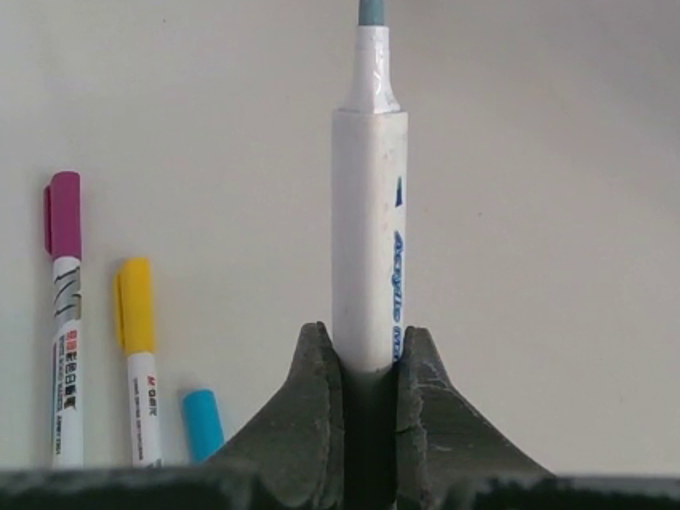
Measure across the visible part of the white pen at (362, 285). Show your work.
Physical span ≈ 1.2 cm
Endpoints: (332, 285), (404, 285)
Span in pixels = 404 - 332 = 72 px
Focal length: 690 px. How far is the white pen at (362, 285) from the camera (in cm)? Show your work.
Distance = focal length · physical span / span in pixels = 690 · 1.2 / 72 = 11.5 cm
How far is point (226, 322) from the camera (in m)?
0.288
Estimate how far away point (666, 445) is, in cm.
32.9
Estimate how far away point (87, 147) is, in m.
0.309
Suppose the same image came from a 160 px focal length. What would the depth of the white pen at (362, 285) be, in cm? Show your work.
Distance = focal length · physical span / span in pixels = 160 · 1.2 / 72 = 2.7 cm
